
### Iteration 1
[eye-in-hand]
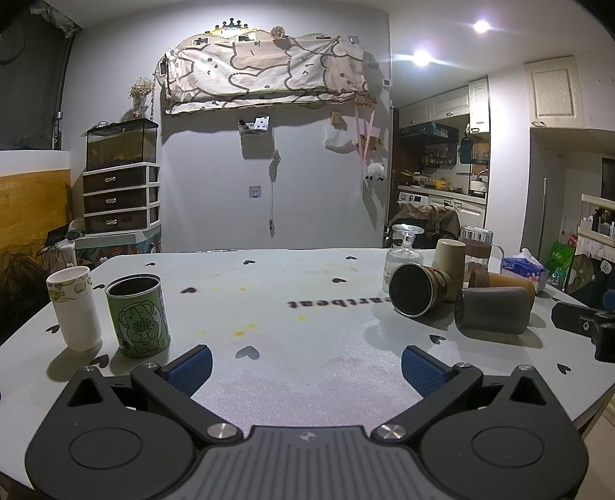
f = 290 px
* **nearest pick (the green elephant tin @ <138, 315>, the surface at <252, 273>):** the green elephant tin @ <138, 315>
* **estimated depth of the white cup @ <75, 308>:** 10.3 in
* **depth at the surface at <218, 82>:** 40.8 in

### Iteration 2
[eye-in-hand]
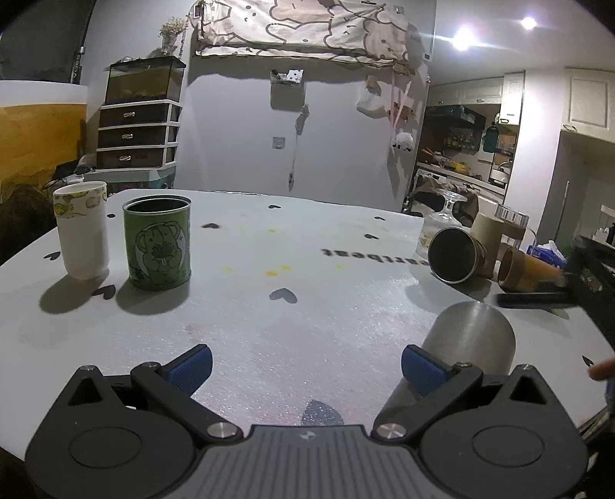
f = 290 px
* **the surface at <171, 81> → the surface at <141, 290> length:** 42.8 in
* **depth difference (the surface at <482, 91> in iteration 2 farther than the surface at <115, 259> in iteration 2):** 62.5 in
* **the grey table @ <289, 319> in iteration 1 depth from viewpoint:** 16.4 in
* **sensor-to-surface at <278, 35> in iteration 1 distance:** 38.7 in
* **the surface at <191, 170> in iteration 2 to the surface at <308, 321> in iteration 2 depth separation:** 36.5 in
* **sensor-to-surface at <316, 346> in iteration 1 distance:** 13.9 in
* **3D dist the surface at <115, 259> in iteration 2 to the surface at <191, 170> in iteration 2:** 41.3 in
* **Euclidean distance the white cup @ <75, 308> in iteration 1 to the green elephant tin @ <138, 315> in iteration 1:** 3.6 in
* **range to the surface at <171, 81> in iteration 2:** 34.0 in
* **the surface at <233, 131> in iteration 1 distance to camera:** 45.9 in
